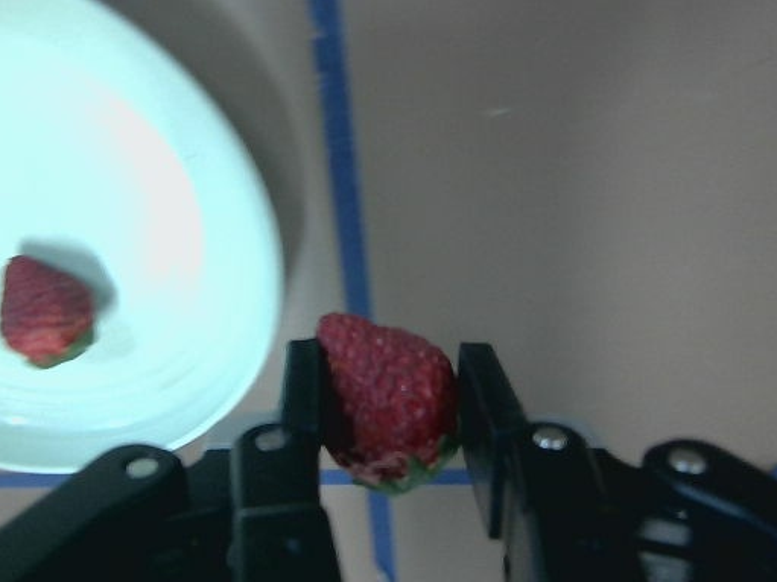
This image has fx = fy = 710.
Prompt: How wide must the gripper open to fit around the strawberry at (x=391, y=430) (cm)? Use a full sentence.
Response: The physical width of the strawberry at (x=391, y=430) comes out to 2.3 cm.

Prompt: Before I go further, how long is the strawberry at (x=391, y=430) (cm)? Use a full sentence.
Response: A ruler laid along the strawberry at (x=391, y=430) would read about 3.3 cm.

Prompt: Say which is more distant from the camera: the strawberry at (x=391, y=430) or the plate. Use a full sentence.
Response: Between the plate and the strawberry at (x=391, y=430), the one that lies farther from the camera is the plate.

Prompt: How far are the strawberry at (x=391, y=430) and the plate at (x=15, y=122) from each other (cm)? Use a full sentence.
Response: The strawberry at (x=391, y=430) and the plate at (x=15, y=122) are 15.8 cm apart.

